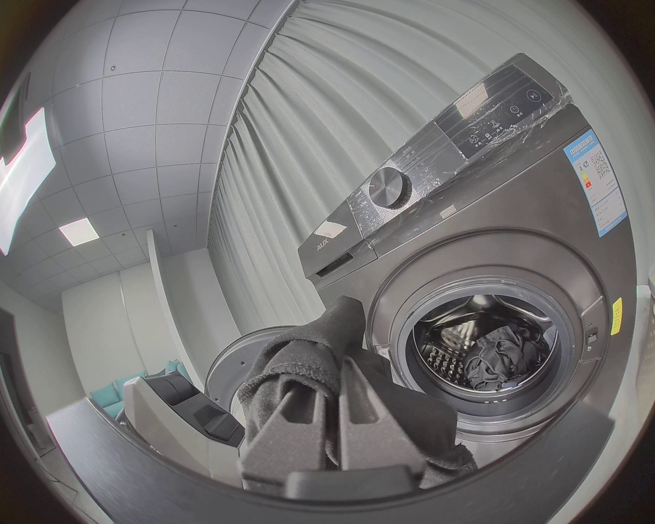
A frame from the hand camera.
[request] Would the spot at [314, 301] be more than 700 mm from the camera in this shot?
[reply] yes
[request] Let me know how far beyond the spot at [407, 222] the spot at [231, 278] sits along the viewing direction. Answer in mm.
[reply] 2592 mm
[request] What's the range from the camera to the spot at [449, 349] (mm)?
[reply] 495 mm
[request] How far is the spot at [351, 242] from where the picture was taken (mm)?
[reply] 319 mm
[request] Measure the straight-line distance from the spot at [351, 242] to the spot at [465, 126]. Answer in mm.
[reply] 249 mm
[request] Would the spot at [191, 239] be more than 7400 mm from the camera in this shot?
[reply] no
